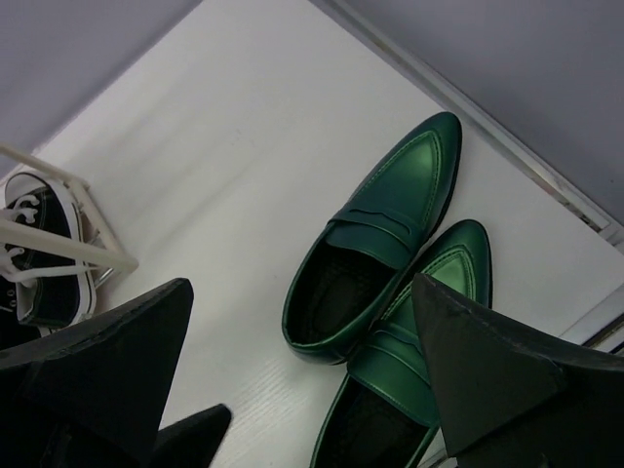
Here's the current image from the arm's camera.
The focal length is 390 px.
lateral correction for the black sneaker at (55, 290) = left
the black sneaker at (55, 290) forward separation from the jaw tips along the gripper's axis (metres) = 0.162
